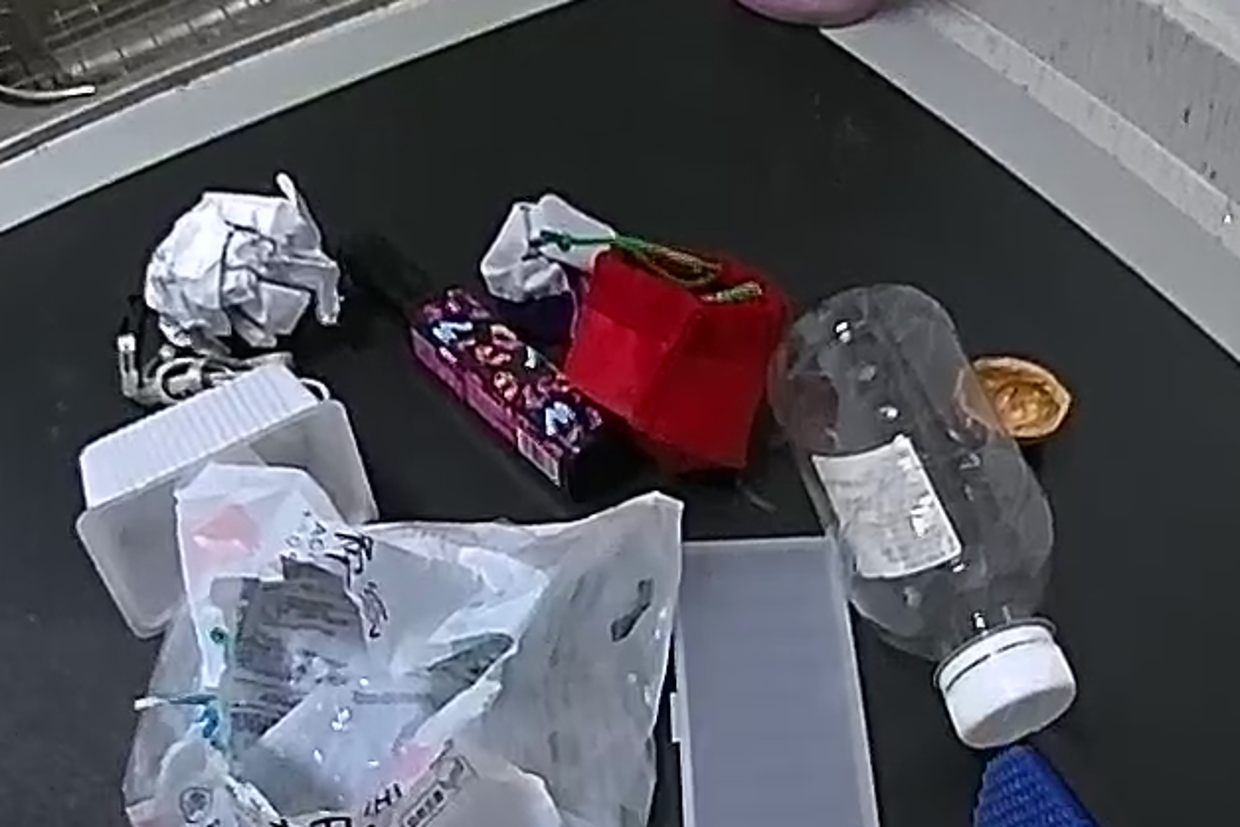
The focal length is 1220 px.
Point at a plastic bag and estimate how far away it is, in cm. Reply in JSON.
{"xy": [390, 733], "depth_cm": 28.0}
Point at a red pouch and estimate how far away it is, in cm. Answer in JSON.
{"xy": [677, 339], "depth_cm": 33.1}
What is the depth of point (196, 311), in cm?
38.8
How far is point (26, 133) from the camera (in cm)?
51.5
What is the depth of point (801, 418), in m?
0.33
